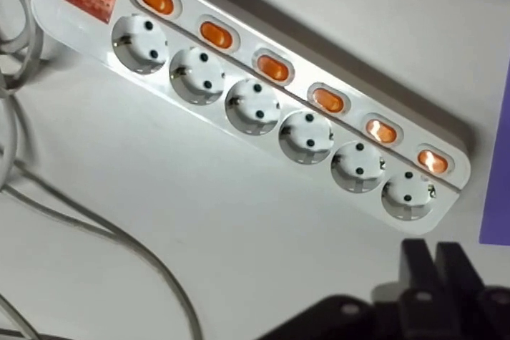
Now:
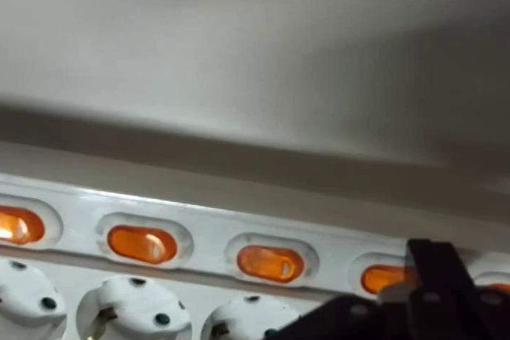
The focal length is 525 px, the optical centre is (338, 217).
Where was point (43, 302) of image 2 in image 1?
[205, 83]
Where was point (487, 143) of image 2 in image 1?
[453, 84]
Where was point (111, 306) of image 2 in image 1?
[237, 97]
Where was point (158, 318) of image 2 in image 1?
[258, 112]
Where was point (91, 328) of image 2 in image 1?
[228, 103]
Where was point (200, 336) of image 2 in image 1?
[280, 125]
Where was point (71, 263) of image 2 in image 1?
[236, 65]
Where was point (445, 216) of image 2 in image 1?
[418, 114]
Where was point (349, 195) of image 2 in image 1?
[374, 86]
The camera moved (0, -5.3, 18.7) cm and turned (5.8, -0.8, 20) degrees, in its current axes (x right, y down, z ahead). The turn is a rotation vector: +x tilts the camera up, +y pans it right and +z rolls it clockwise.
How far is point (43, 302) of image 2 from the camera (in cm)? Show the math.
Same point in image 1: (205, 83)
Lens distortion: small
With the camera's turn undone = (205, 83) rotated by (-5.8, 0.8, -20) degrees = (187, 189)
Parallax in x = 187 − 43 = 144 px
Pixels from centre = 187 − 338 = -151 px
Depth = (focal length × move right − pixels from centre × move ahead) ÷ parallax = (525 × 0 − (-151) × 18.7) ÷ 144 = (0 − (-2823.7)) ÷ 144 = 2823.7 ÷ 144 = 19.6 cm
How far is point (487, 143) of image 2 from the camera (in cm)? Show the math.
Same point in image 1: (453, 84)
Lens distortion: small
With the camera's turn undone = (453, 84) rotated by (-5.8, 0.8, -20) degrees = (415, 106)
Parallax in x = 415 − 487 = -72 px
Pixels from centre = 415 − 338 = 77 px
Depth = (focal length × move right − pixels from centre × move ahead) ÷ parallax = (525 × 0 − 77 × 18.7) ÷ (-72) = (0 − 1439.9) ÷ (-72) = -1439.9 ÷ (-72) = 20.0 cm
